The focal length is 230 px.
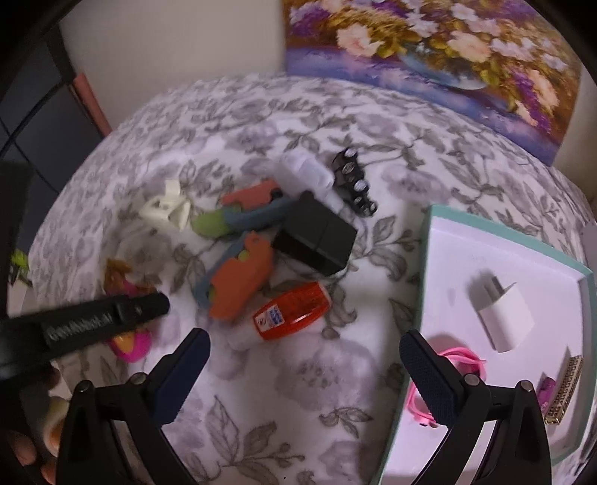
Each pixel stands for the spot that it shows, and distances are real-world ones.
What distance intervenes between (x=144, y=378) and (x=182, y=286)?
0.442ft

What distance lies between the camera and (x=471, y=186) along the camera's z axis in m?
0.205

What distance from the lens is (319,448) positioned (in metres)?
0.121

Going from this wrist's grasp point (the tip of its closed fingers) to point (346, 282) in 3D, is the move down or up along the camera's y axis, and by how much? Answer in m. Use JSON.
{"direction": "up", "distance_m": 0.022}

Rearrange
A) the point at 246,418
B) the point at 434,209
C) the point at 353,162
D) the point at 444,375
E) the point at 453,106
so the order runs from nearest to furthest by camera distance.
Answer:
the point at 444,375, the point at 246,418, the point at 434,209, the point at 353,162, the point at 453,106

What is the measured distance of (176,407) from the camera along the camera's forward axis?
0.217 feet

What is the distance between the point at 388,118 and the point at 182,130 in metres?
0.338

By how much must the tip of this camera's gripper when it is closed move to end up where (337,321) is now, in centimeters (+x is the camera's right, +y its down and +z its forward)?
(2.4, 0.6, 3.2)

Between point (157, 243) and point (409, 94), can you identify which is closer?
point (157, 243)

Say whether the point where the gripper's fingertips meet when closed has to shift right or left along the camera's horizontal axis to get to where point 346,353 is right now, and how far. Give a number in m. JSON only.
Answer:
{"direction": "right", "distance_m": 0.030}

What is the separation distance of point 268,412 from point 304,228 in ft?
0.432

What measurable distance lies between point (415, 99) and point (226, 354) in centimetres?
46.8

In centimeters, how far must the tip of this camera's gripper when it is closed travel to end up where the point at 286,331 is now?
2.4

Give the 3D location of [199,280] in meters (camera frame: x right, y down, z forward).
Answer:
(-0.090, 0.015, 0.186)

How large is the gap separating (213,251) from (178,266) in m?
0.040

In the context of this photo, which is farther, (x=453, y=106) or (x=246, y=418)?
(x=453, y=106)

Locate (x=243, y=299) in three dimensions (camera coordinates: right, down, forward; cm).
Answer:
(-4.3, 2.6, 16.0)

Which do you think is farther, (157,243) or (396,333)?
(157,243)

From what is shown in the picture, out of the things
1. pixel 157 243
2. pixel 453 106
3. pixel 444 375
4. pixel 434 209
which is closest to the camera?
pixel 444 375

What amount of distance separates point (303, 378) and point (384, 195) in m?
0.176

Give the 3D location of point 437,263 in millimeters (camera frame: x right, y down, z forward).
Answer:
(113, 0, 169)

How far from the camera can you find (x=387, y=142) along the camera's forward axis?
241 millimetres

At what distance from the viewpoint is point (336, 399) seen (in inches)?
5.41

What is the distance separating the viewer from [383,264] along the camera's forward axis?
17.7 centimetres

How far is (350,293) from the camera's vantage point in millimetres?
169

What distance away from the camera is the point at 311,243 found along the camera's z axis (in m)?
0.149

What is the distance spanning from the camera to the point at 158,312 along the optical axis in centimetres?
13.6
